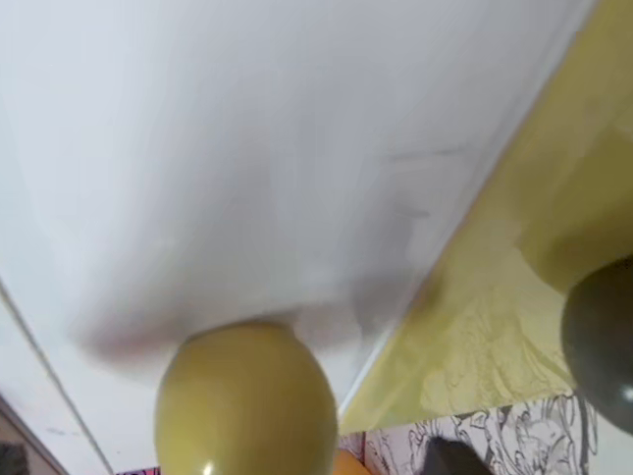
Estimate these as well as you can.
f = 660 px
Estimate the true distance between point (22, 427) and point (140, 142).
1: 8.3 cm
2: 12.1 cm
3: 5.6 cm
1
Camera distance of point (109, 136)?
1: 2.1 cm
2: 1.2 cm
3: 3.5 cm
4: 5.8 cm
4
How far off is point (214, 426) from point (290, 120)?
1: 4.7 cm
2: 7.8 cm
1
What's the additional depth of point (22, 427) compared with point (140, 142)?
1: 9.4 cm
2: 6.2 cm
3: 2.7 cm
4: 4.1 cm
2
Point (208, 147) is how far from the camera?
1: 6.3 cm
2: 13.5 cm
1
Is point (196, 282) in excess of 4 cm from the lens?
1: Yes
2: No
1
